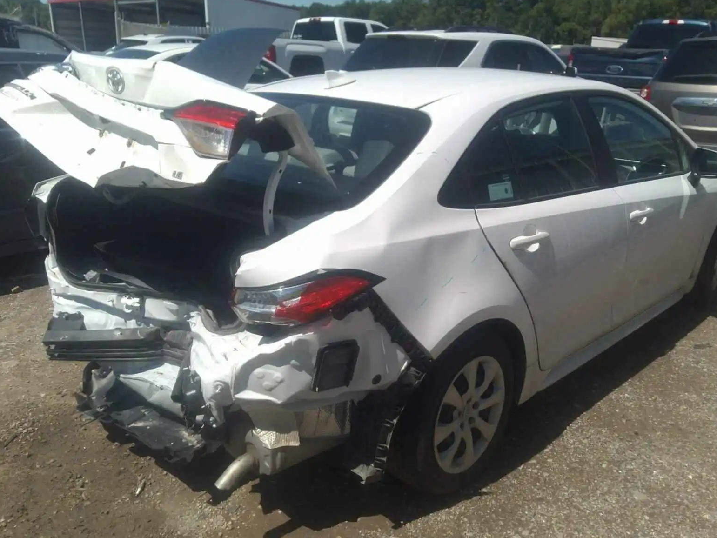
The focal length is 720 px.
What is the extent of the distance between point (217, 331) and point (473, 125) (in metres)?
1.32

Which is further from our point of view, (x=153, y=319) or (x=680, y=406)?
(x=680, y=406)

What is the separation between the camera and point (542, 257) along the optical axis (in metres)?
3.05

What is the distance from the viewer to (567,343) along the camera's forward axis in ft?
11.1

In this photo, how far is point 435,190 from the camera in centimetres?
273

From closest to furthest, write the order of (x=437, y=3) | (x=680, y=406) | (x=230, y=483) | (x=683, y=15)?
(x=230, y=483) < (x=680, y=406) < (x=683, y=15) < (x=437, y=3)

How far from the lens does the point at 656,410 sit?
12.2 feet

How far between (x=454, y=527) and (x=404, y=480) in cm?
28

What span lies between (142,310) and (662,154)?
121 inches

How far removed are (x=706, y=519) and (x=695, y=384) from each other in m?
1.26

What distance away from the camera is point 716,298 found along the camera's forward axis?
522cm

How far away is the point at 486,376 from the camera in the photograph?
9.76ft

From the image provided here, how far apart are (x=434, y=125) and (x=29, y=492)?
2312 millimetres

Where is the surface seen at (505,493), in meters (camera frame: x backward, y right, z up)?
(-3.06, 0.63, -0.96)

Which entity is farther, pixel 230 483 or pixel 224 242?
pixel 224 242

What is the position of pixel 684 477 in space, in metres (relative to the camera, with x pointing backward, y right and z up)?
(-3.15, 1.46, -0.93)

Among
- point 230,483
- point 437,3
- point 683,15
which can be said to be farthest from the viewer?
point 437,3

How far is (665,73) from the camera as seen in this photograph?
313 inches

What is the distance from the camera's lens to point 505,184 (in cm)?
304

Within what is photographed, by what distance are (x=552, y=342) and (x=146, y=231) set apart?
193 cm

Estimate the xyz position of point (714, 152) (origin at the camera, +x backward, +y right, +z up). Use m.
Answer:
(-4.36, 2.17, 0.71)

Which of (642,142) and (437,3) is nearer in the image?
(642,142)

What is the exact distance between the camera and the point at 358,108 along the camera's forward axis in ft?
10.4
